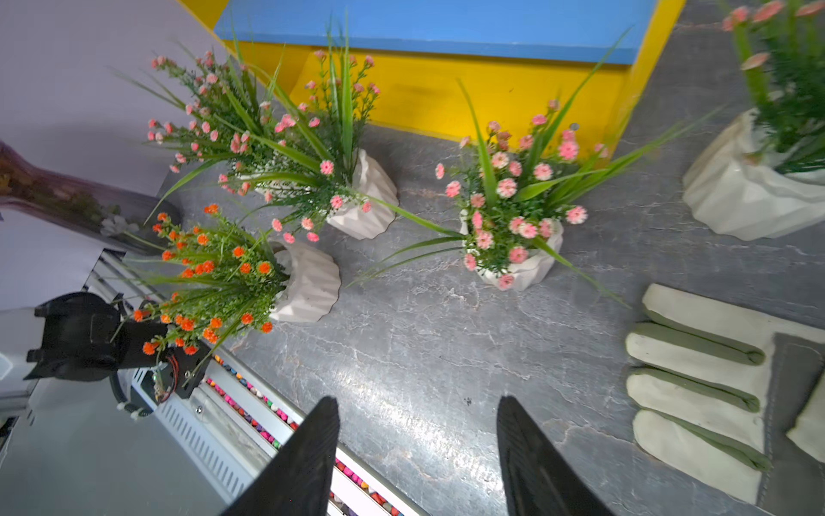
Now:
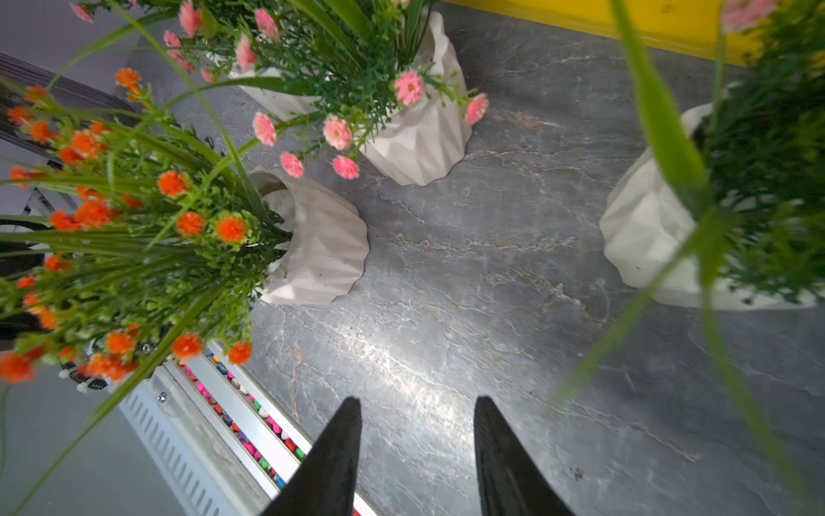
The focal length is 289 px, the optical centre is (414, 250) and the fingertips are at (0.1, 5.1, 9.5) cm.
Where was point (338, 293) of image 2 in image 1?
[322, 313]
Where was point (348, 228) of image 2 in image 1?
[325, 269]
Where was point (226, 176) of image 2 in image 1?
[258, 246]
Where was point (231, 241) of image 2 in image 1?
[263, 274]
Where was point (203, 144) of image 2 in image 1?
[248, 236]
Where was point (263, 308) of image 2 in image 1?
[272, 332]
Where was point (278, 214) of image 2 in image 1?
[281, 265]
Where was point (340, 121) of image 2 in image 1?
[308, 218]
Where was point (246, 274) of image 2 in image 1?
[267, 293]
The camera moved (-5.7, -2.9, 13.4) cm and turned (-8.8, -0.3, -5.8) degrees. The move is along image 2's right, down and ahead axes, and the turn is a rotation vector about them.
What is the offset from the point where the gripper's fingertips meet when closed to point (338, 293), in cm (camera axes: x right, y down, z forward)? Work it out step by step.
In image 1: (322, 313)
Lens distortion: small, but non-square pixels can throw off triangulation
Depth by eye ≈ 24.2 cm
Right of the camera ≈ -6.4 cm
Down from the camera ≈ 3.3 cm
Offset = (right, down, depth) − fingertips = (-6.4, 3.3, 24.2) − (0.1, 5.1, 9.5) = (-6.5, -1.8, 14.7) cm
Would closing now pinch that exact spot? no
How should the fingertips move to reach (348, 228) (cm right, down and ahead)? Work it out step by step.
In image 1: (325, 269)
Lens distortion: small
With the camera's turn undone = (325, 269) rotated by (8.8, 0.3, 5.8) degrees = (327, 216)
Disparity in x = 327 − 348 = -21 px
Pixels from centre = 327 − 414 = -87 px
Depth = (focal length × move right − pixels from centre × move ahead) / disparity = (289 × (-5.7) − (-87) × 13.4) / (-21) = (-1647.3 − (-1165.8)) / (-21) = -481.5 / (-21) = 22.9 cm
Right of the camera ≈ -5.3 cm
Down from the camera ≈ -1.6 cm
Offset = (right, down, depth) − fingertips = (-5.3, -1.6, 22.9) − (0.1, 5.1, 9.5) = (-5.4, -6.7, 13.4) cm
Would closing now pinch that exact spot? no
